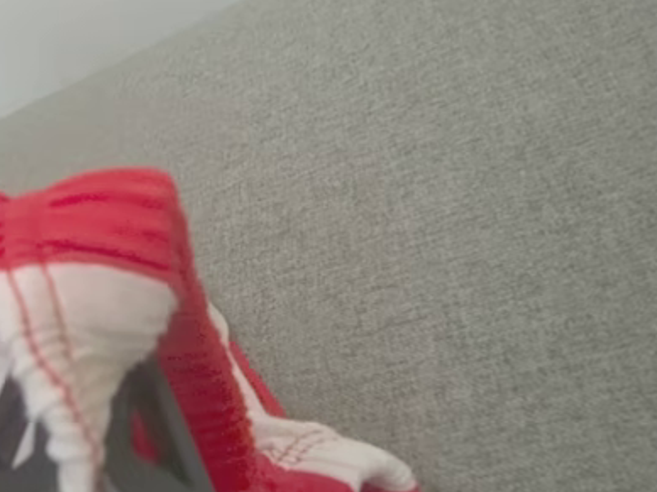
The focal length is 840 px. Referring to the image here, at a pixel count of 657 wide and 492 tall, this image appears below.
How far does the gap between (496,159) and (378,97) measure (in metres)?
0.051

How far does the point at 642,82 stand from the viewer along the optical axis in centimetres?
21.6

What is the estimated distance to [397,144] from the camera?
233mm

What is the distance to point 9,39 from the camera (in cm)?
51.1

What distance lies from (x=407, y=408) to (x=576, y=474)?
34 millimetres

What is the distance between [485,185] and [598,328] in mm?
50

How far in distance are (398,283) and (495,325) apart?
25mm

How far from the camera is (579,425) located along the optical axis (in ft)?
0.527

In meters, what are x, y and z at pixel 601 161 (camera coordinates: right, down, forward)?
(0.058, -0.018, 0.204)

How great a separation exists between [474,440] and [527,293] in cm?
3.5

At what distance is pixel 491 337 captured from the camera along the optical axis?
180mm

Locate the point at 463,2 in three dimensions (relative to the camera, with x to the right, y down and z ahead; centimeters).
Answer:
(3.8, -7.2, 27.3)

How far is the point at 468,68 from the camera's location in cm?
24.6

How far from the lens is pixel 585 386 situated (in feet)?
0.544

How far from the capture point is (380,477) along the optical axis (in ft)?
0.515

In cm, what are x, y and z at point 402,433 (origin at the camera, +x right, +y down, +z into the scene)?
(1.4, 3.7, 17.1)

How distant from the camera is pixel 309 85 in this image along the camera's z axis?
0.275m

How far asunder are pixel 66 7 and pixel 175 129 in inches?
10.24
